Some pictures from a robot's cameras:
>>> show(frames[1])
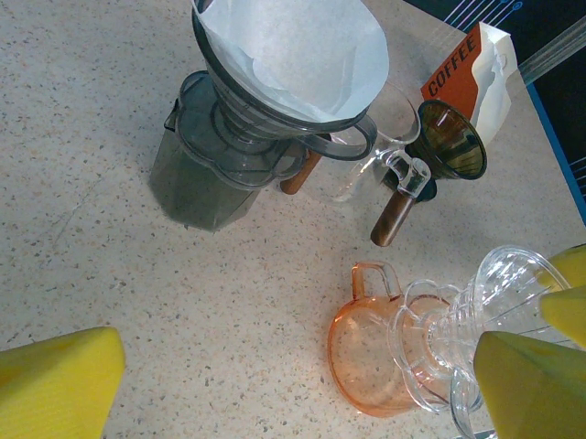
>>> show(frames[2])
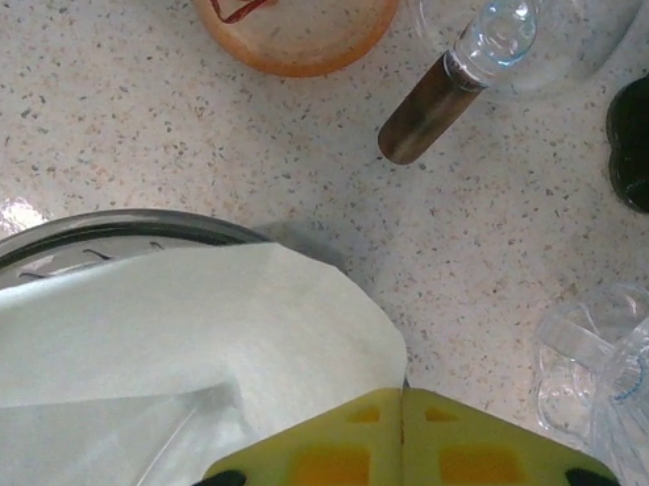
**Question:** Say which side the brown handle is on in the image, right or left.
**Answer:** right

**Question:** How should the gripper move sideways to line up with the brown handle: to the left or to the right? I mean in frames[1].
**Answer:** right

